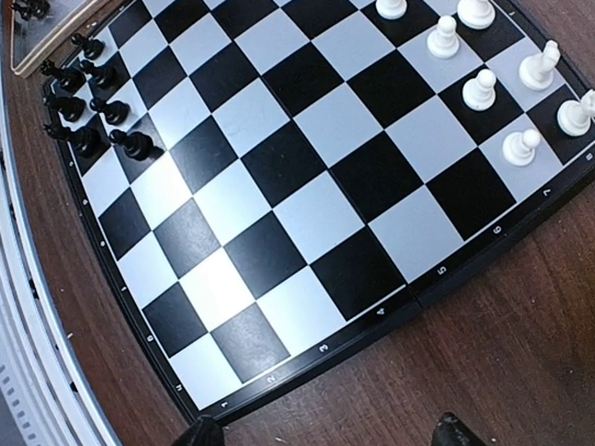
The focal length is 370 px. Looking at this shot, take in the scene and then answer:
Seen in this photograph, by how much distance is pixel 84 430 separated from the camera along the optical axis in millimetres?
221

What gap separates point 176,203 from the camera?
191 mm

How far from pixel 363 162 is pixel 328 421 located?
0.134 metres

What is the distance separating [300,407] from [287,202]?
0.108m

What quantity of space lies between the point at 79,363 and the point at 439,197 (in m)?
0.257

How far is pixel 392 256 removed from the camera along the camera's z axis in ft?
0.530

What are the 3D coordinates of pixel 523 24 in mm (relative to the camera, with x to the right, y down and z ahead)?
(116, -106, 151)

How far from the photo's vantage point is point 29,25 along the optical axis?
0.277 metres

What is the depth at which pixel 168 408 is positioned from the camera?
20.3 centimetres

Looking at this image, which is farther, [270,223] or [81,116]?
[81,116]

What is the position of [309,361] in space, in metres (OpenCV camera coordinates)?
(0.005, 0.065, 0.167)

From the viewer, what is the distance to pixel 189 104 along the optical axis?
0.637 feet

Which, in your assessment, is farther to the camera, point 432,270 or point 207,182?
point 207,182

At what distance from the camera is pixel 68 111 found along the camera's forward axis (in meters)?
0.210

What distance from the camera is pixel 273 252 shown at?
0.575ft

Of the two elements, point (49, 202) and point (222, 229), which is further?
point (49, 202)

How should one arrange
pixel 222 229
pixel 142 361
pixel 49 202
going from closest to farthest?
pixel 222 229, pixel 142 361, pixel 49 202

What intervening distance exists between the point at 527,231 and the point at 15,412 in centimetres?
41.2

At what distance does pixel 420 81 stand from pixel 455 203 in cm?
6.1

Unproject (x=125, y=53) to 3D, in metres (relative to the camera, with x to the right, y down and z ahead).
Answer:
(-0.115, -0.113, 0.213)

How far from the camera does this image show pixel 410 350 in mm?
171

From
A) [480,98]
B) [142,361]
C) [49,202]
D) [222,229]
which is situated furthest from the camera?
[49,202]
